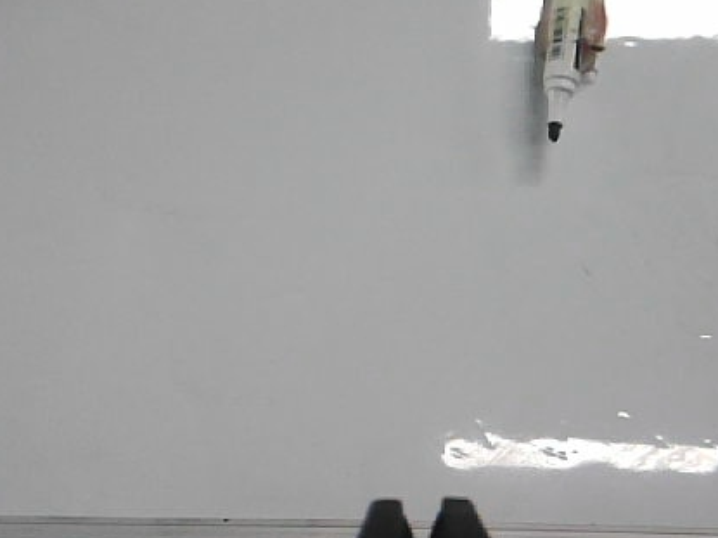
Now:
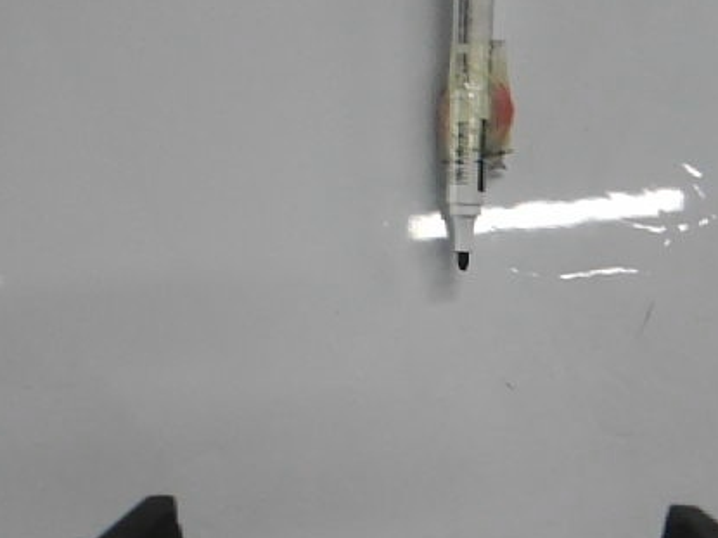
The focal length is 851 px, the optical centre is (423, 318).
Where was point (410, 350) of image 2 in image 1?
[494, 224]
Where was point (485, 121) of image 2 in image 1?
[584, 11]
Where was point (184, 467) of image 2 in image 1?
[260, 303]
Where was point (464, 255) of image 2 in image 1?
[556, 126]
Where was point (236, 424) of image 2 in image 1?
[317, 269]
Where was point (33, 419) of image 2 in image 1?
[129, 237]
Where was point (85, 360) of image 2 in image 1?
[188, 191]
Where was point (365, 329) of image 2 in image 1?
[453, 199]
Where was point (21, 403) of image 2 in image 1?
[121, 221]
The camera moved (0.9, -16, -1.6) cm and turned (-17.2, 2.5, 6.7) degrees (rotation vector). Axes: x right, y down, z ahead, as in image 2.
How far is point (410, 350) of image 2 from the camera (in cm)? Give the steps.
Same point in image 1: (494, 224)
Lens distortion: small
Corrected for the turn = (494, 224) rotated by (17.2, -2.5, -6.7) degrees = (433, -57)
Parallax in y = -57 - 350 = -407 px
Pixels from centre = -57 - 318 = -375 px
Depth = (focal length * move down - pixels from centre * move ahead) / parallax = (851 * (-16) - (-375) * (-1.6)) / (-407) = (-13616 - 600) / (-407) = -14216 / (-407) = 34.9 cm
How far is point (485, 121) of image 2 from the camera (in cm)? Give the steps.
Same point in image 1: (584, 11)
Lens distortion: small
Corrected for the turn = (584, 11) rotated by (17.2, -2.5, -6.7) degrees = (511, -339)
Parallax in y = -339 - 121 = -460 px
Pixels from centre = -339 - 318 = -657 px
Depth = (focal length * move down - pixels from centre * move ahead) / parallax = (851 * (-16) - (-657) * (-1.6)) / (-460) = (-13616 - 1051.2) / (-460) = -14667.2 / (-460) = 31.9 cm
